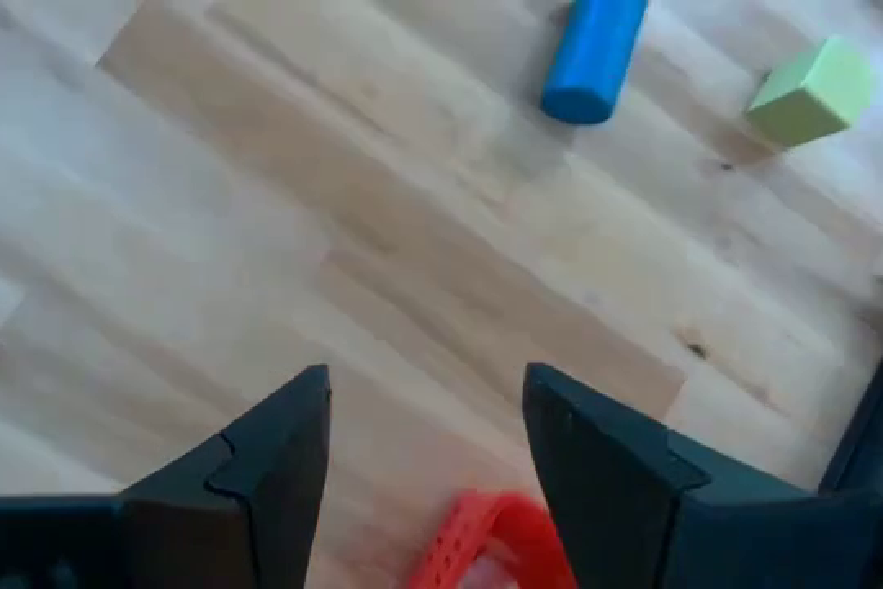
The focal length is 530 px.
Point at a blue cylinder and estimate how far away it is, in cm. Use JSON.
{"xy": [592, 59], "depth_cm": 21.6}
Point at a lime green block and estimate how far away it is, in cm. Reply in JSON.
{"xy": [810, 103], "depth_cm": 23.3}
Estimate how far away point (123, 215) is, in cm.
21.0
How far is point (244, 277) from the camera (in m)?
0.216
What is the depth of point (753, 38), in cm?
26.0
